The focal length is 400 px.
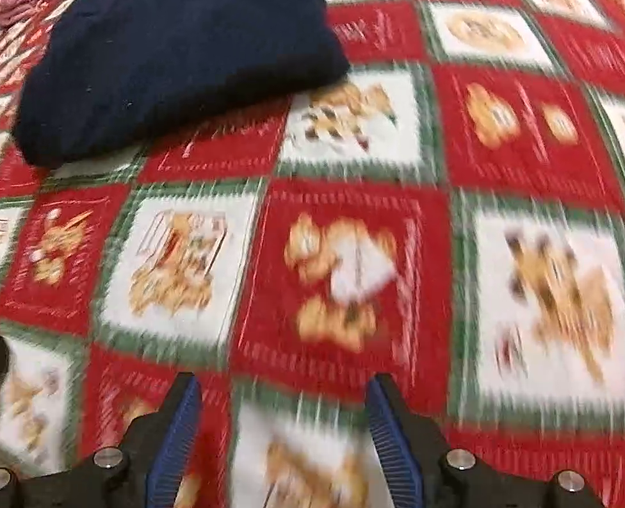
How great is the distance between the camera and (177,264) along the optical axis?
0.187m

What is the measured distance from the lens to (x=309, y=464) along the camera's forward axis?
0.443ft

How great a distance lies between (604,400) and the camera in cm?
11.8

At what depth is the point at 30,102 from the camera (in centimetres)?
21.3

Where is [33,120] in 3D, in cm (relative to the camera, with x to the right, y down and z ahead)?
(-19.2, -9.8, 21.4)

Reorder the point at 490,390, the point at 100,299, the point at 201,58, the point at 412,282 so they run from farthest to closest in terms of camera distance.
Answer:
the point at 201,58 → the point at 100,299 → the point at 412,282 → the point at 490,390

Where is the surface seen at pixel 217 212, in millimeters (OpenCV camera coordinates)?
(-48, -22, 197)

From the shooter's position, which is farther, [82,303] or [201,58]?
[201,58]

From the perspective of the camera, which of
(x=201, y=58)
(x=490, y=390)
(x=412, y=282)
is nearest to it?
(x=490, y=390)

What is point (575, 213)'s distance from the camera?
0.156 metres

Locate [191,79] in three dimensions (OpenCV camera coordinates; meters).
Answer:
(-0.072, -0.108, 0.216)

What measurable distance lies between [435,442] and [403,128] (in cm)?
16.2

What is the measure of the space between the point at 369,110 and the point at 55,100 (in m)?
0.209

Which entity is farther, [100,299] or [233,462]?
[100,299]

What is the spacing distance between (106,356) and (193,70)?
0.569 feet

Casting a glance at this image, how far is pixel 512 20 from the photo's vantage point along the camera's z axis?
0.776ft

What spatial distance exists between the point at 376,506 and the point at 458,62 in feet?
0.804

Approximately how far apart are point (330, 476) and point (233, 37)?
0.245 meters

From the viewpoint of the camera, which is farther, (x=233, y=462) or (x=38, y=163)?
(x=38, y=163)

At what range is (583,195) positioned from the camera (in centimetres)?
15.9

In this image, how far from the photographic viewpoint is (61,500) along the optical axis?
0.190 feet

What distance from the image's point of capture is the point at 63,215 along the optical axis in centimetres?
22.3

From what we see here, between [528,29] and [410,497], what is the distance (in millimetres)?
307
